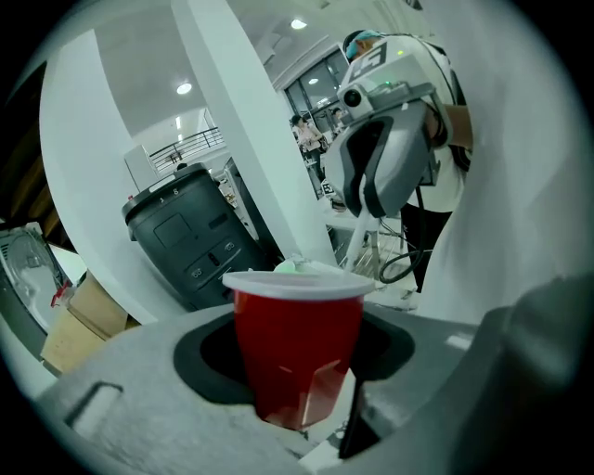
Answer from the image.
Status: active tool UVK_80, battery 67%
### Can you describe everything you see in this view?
A red cup with a white rim is right in front of me, between the grey jaws of the gripper. Behind it, a person in a white top is holding another grey gripper-like device, and there is a large dark container next to white pillars. Cardboard is visible on the left, and more people are in the background.

### Is it the cup near (297, 348) or pixel (266, 160) that's farther from the camera?
pixel (266, 160)

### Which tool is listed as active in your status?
UVK_80

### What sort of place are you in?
I am indoors, in a bright space with white pillars and ceiling lights.

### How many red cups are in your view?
One

